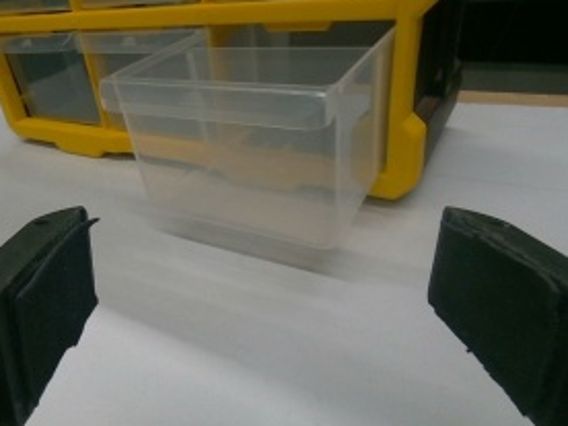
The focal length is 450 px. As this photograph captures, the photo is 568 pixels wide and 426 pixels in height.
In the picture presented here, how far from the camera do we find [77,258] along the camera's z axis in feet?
0.283

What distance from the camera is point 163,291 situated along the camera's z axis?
9.06 inches

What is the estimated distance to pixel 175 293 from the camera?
0.229 metres

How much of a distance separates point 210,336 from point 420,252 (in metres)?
0.122

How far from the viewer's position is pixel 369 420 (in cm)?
16.7

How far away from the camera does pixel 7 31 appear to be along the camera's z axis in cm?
36.3

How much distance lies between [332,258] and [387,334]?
58 millimetres

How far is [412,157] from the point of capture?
261 mm

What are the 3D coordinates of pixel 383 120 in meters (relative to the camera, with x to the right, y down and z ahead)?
(0.053, -0.050, 0.251)

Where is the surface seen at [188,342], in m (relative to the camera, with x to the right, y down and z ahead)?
(-0.044, 0.059, 0.200)

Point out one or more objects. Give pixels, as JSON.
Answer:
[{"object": "clear drawer", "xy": [254, 145]}]

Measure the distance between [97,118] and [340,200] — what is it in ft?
0.868

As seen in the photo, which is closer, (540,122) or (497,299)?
(497,299)

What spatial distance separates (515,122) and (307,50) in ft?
0.765

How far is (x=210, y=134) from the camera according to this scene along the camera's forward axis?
0.674ft

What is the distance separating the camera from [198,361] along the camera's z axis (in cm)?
19.1

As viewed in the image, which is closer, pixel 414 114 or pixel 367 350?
pixel 367 350

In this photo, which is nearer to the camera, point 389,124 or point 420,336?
point 420,336
